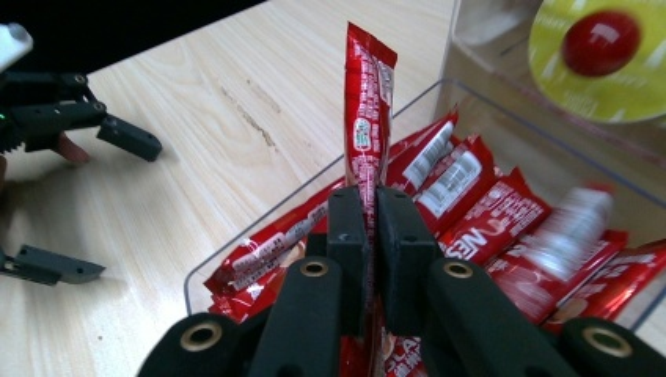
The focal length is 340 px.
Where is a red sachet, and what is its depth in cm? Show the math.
Location: (509, 209)
Opposite edges: (475, 204), (508, 244)
Size in pixels = sqrt((508 - 475)**2 + (244 - 204)**2) = 52 px
Actual size ~ 2.1 cm
Distance = focal length * actual size / size in pixels = 340 * 2.1 / 52 = 13.7 cm
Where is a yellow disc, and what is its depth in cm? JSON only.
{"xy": [621, 98], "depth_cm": 11.1}
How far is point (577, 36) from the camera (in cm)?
9.3
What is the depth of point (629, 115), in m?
0.111
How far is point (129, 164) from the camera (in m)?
0.264
